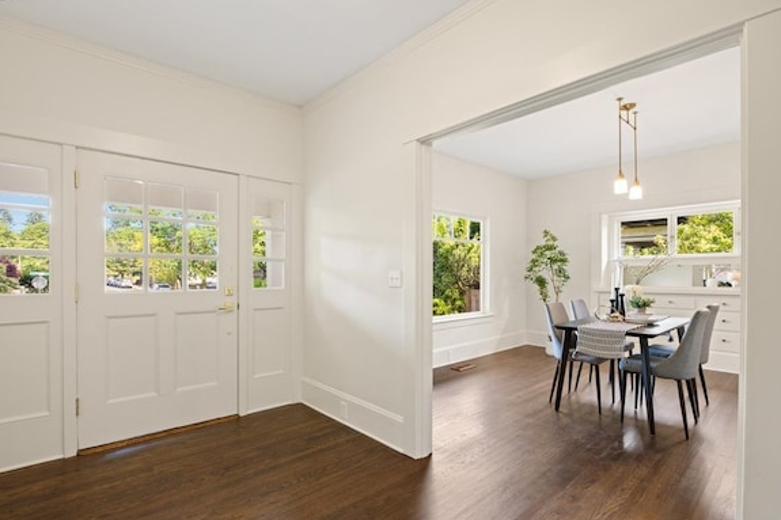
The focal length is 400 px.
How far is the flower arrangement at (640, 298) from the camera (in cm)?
402.7
